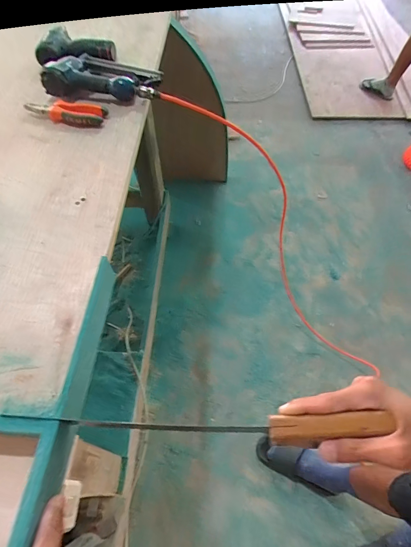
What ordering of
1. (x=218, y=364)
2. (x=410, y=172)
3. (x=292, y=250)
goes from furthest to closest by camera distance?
(x=410, y=172) > (x=292, y=250) > (x=218, y=364)

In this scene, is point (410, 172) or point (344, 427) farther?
point (410, 172)

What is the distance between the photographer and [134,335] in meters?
1.223

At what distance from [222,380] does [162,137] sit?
1102mm

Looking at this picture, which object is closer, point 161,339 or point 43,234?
point 43,234

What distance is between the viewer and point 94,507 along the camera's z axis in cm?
79.7

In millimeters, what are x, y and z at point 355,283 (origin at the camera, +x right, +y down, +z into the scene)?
(652, 43, 1402)

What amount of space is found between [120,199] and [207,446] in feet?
2.847

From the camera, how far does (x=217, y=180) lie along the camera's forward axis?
174.2cm

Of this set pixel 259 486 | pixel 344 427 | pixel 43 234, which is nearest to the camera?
pixel 344 427

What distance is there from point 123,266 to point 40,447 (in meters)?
1.136

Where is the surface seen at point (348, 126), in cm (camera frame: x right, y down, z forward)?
(85.8, -88.3, 193.4)

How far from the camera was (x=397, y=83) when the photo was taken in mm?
1728

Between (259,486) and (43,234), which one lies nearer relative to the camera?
(43,234)

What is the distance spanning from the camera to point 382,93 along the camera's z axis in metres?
1.951

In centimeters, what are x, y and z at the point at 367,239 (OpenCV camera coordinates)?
(77.0, -16.4, 153.6)

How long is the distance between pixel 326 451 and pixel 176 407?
90.7cm

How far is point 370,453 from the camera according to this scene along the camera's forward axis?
0.290m

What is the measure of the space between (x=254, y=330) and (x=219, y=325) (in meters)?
0.139

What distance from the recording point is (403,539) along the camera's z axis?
0.854 meters

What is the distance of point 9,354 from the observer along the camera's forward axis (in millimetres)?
399

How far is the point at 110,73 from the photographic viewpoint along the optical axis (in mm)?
748

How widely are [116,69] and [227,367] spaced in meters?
0.997
